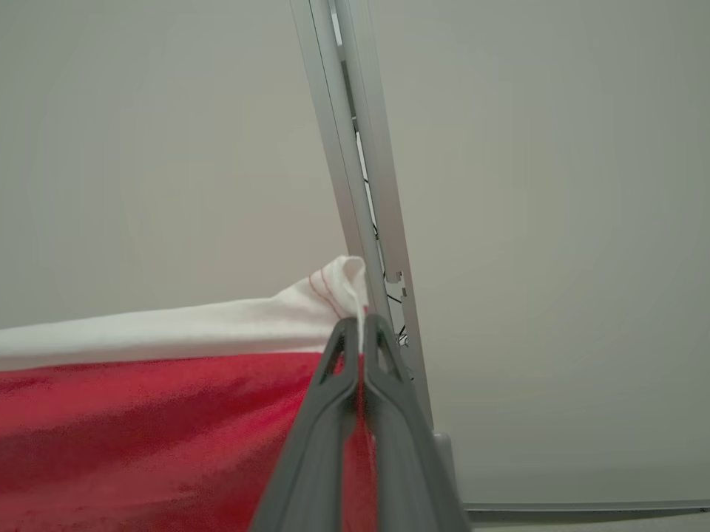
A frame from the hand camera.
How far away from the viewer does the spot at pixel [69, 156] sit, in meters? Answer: 0.482 meters
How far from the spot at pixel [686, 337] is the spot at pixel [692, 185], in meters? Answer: 0.183 meters
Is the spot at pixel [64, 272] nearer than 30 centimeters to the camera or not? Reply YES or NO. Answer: NO
